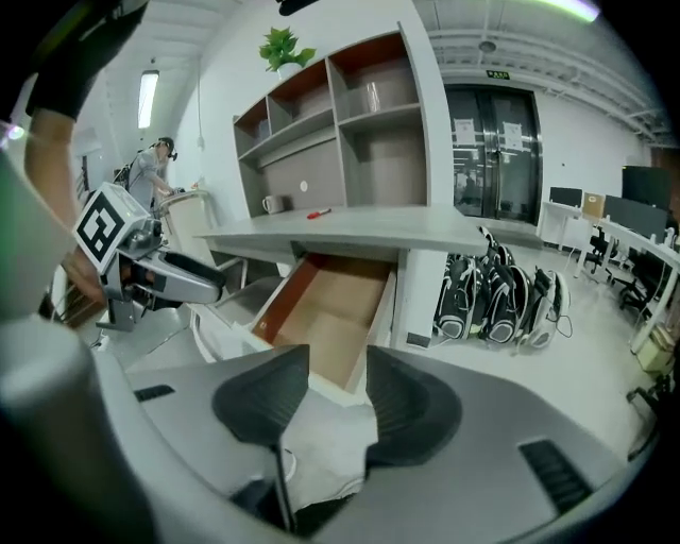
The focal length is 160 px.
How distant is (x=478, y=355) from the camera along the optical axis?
62.4cm

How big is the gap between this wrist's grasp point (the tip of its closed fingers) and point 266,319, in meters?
0.186

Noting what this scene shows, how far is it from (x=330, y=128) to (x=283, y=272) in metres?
0.821

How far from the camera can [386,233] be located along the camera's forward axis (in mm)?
170

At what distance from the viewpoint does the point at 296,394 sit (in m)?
0.093

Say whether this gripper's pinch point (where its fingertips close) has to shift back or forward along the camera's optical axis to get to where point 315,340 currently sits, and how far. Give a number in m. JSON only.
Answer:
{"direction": "forward", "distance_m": 0.142}

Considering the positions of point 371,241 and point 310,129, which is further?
point 310,129

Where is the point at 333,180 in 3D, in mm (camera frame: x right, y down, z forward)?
(-29, -370, 622)

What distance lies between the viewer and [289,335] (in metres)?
0.265

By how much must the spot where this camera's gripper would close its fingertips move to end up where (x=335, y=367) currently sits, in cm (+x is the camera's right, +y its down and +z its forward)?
(0.0, 9.1, 10.5)

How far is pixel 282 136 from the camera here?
51.9 cm

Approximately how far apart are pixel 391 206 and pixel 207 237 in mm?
615

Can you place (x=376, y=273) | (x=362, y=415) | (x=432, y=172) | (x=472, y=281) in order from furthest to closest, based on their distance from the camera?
(x=472, y=281) → (x=362, y=415) → (x=432, y=172) → (x=376, y=273)

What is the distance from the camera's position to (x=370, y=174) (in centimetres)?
53.1

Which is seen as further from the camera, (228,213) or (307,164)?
(228,213)

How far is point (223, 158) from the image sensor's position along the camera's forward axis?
0.959 meters

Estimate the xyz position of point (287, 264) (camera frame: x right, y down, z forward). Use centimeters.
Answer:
(-11.4, -0.9, 33.8)

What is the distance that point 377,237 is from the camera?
16.1cm

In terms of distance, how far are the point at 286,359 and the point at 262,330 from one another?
0.189 metres

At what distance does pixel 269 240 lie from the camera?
33.1 cm

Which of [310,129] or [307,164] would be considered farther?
[307,164]

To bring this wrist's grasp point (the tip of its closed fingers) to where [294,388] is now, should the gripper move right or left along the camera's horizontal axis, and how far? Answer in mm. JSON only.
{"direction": "left", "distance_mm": 24}

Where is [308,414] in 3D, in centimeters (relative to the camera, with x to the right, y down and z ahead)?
(-12.8, 59.9, 51.1)

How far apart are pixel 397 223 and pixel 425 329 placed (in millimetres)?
691

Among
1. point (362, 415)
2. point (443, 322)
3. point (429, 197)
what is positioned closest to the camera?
point (429, 197)

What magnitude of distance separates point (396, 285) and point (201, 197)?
171.7 centimetres

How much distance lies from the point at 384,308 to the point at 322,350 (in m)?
0.121
